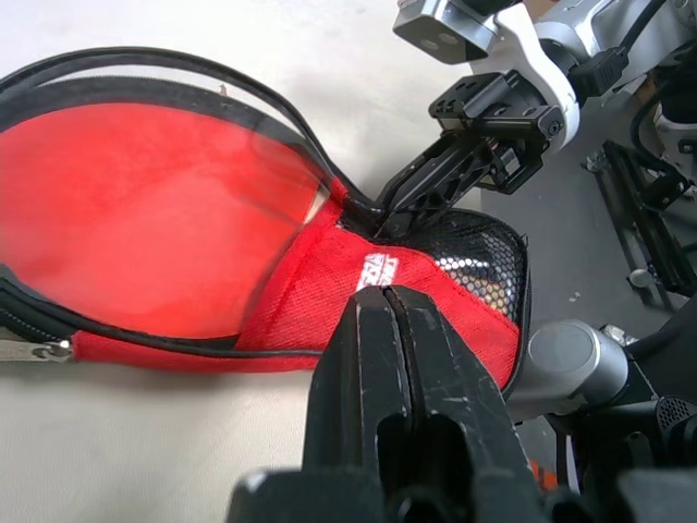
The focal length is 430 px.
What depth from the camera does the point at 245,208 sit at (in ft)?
0.692

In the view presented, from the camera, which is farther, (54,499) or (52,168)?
(52,168)

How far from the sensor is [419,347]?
0.227ft

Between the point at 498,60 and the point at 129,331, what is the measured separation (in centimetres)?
19.7

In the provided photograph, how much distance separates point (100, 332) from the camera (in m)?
0.154

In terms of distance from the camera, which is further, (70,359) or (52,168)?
(52,168)

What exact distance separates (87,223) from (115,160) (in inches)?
1.60

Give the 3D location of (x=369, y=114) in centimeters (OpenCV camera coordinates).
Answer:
(1.6, -11.0, 31.8)

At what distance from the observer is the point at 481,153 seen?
0.686 ft

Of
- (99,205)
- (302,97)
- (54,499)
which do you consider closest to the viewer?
(54,499)

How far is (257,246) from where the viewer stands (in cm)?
19.8

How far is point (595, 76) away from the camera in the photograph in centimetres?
19.9

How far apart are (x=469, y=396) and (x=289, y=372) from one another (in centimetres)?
12.6

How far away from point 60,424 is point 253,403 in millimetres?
64

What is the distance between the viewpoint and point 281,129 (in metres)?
0.261

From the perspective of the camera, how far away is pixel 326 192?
0.230m

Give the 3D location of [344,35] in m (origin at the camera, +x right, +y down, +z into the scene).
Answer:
(-0.003, -0.208, 0.390)

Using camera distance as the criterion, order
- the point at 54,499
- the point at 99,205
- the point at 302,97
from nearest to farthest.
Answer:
the point at 54,499 → the point at 99,205 → the point at 302,97

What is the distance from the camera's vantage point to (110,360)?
0.509 feet

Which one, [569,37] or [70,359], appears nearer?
[70,359]

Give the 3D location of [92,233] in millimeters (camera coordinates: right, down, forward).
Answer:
(-106, -13, 178)

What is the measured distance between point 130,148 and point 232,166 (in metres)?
0.049

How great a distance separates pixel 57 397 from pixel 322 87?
26.3 centimetres
